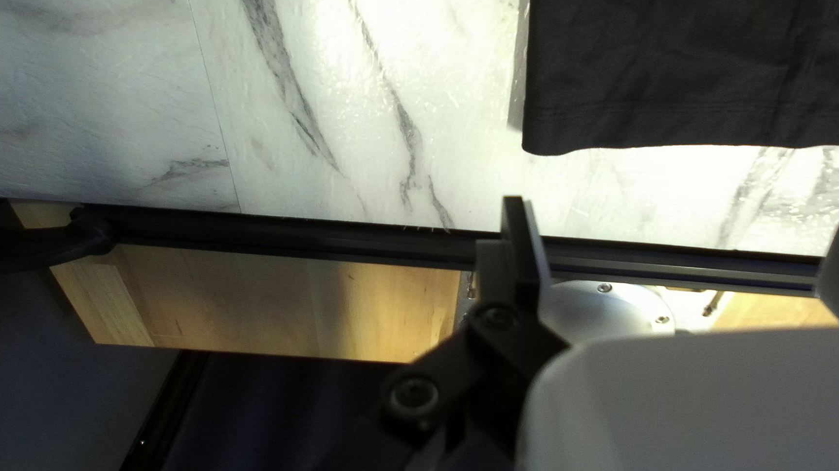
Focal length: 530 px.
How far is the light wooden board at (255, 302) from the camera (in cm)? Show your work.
Physical size ~ 28.3 cm
Edge pixels: (64, 290), (453, 316)
Size in pixels = sqrt((453 - 64)**2 + (316 - 290)**2) = 390 px
Distance = focal length * physical size / size in pixels = 530 * 28.3 / 390 = 38.5 cm
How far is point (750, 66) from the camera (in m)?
0.246
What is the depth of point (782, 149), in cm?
28.3
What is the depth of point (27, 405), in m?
0.410
